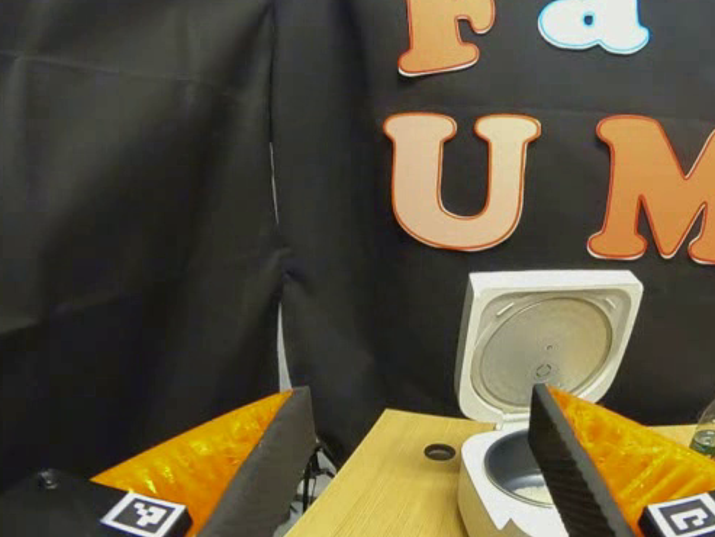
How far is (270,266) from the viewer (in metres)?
1.09

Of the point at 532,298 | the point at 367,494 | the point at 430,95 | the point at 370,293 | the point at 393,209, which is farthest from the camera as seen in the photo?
the point at 370,293

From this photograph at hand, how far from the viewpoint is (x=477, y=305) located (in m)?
0.51

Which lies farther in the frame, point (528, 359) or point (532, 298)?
point (528, 359)

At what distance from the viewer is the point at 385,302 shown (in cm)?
106.2

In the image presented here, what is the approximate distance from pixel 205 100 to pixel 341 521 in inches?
34.11

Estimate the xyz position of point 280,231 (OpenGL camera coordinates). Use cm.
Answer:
(-18.5, 9.6, -109.5)

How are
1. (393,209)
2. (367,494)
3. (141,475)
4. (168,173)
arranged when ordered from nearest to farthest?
(141,475), (367,494), (168,173), (393,209)

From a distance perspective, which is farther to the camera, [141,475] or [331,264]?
[331,264]

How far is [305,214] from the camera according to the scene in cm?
107.1

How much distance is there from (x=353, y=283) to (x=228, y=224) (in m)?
0.33

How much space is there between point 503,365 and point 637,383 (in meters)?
0.51

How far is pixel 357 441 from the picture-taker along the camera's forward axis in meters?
1.21

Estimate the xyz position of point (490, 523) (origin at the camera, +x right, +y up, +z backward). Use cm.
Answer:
(12.8, -31.9, -41.8)

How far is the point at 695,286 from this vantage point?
29.67 inches

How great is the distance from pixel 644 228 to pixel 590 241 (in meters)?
0.11

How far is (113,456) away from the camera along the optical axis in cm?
67.8

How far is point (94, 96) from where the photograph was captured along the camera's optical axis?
0.59 metres

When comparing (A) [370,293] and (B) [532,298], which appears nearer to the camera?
(B) [532,298]

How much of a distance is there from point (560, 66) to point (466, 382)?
2.321 feet

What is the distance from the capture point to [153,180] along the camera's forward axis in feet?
2.42

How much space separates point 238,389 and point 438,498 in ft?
1.75

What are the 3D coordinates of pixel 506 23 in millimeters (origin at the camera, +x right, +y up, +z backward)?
(300, 570, -797)
